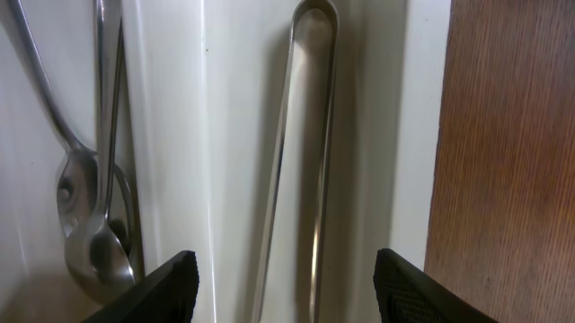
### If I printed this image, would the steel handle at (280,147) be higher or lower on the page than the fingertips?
higher

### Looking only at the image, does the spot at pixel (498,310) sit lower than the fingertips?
yes

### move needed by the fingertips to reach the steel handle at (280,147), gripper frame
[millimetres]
left by 3 mm, up by 10 mm and forward by 75 mm

